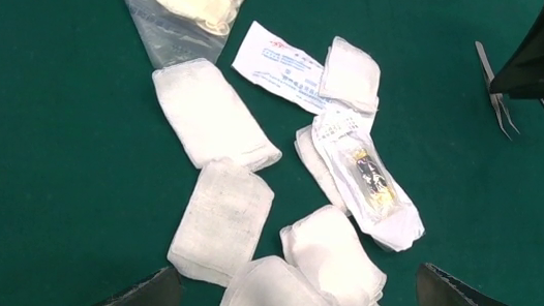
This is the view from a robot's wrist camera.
For this image, determine the depth of the long white packet at (381,207).
around 11.4 inches
What length does the long white packet at (381,207) have?
around 4.5 inches
